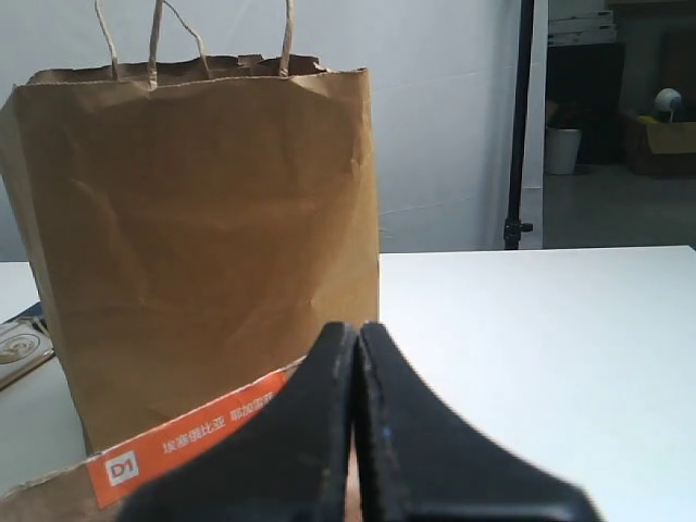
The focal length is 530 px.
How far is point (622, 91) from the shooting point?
12.362 ft

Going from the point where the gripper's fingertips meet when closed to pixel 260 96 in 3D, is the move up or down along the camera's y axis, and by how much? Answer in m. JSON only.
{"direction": "up", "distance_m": 0.110}

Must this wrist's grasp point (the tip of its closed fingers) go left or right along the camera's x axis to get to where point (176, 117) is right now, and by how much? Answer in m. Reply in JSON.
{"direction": "left", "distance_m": 0.092}

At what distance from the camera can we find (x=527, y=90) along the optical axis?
0.842 meters

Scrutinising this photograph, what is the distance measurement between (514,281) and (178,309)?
41.8cm

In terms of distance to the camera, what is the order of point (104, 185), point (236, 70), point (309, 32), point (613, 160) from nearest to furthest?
point (104, 185), point (236, 70), point (309, 32), point (613, 160)

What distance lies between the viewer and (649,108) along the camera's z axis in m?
3.757

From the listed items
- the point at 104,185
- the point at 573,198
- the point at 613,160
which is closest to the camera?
the point at 104,185

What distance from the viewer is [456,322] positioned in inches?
21.68

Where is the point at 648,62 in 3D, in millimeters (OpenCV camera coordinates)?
(2053, -1205, 3679)

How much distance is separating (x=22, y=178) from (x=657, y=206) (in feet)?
11.074

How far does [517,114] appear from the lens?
2.788 ft

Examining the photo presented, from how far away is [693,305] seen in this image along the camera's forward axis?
0.560 m

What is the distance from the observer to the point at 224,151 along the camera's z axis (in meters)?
0.296

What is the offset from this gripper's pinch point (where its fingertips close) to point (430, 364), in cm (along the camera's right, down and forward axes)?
(7.4, 8.0, 36.8)

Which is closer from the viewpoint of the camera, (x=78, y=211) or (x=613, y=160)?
(x=78, y=211)

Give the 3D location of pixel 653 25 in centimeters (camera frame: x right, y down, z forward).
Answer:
(203.9, -142.6, 360.0)

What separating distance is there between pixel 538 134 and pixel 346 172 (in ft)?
2.193

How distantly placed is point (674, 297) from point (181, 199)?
526 millimetres

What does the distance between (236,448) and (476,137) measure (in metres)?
0.892

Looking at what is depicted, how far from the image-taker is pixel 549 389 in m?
0.449

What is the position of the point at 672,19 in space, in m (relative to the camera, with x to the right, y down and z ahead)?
(2.155, -1.460, 3.573)

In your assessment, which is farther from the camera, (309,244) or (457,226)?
(457,226)

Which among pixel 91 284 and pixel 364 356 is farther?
pixel 91 284

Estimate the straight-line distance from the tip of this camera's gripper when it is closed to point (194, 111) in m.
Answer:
0.211

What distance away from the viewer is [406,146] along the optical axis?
0.907m

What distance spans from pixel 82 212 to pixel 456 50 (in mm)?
692
